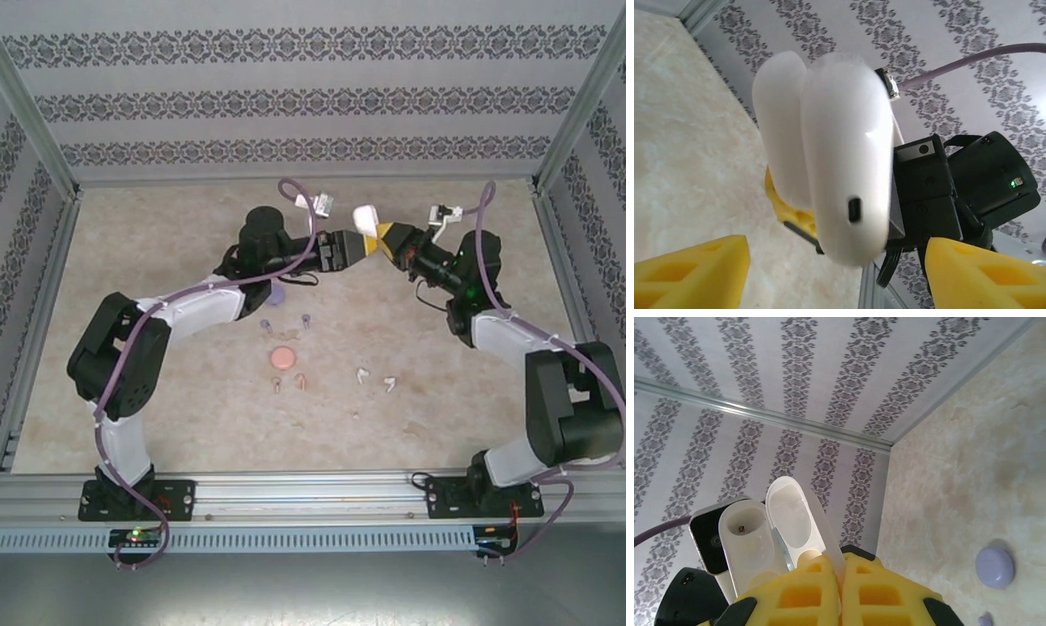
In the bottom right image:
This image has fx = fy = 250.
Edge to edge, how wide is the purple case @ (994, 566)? 44mm
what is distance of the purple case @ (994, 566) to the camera 300mm
